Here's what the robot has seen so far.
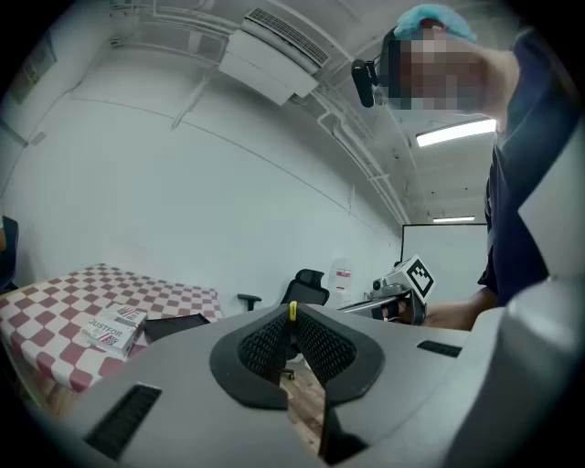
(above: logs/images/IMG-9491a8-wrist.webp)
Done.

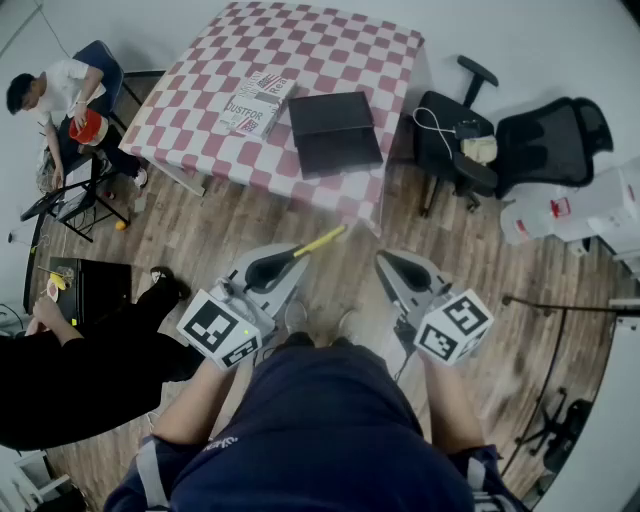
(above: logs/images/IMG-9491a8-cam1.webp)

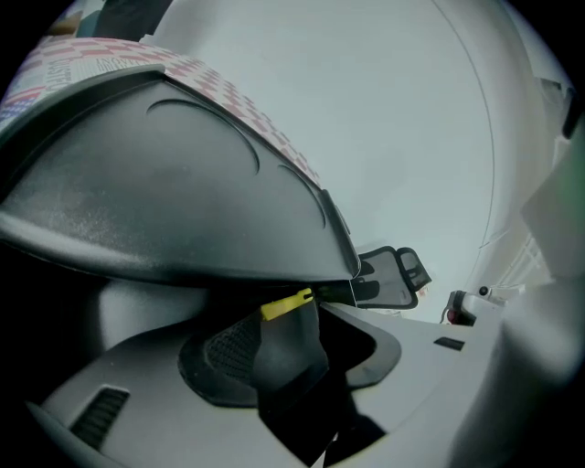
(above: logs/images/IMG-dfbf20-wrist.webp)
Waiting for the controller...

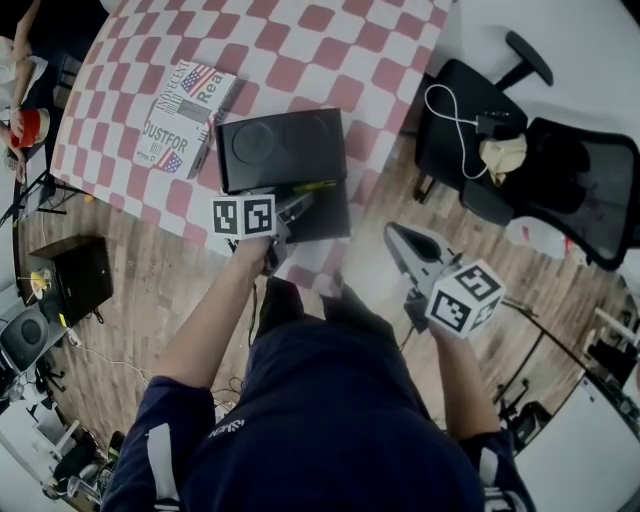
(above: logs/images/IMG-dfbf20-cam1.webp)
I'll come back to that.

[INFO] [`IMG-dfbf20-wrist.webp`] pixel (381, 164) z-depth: 0.66 m.
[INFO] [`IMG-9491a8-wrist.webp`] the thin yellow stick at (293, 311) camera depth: 0.10 m.
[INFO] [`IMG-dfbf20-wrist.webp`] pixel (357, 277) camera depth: 0.90 m.
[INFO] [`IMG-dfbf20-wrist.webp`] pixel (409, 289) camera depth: 0.70 m.
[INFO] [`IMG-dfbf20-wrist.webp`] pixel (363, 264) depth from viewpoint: 0.95 m.
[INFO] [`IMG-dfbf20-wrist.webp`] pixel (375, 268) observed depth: 0.90 m.
